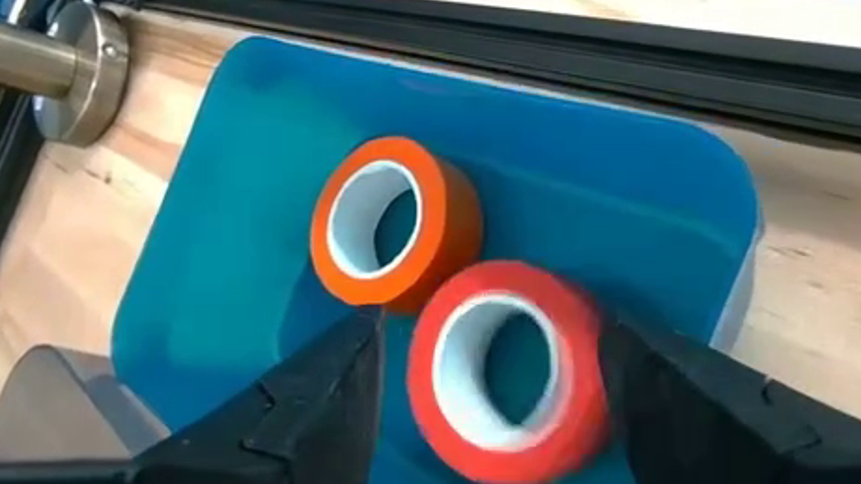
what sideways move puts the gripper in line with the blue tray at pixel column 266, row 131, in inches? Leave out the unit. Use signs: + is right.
-3.0
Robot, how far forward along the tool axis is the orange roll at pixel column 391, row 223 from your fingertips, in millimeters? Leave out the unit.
121
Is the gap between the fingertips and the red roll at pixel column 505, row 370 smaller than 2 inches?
No
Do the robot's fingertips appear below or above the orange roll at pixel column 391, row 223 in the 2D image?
Below
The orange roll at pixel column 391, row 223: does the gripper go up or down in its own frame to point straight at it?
down
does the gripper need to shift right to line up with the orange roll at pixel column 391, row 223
No
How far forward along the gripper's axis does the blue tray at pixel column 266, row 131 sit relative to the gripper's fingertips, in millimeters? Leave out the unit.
128
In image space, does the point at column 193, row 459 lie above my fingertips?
No
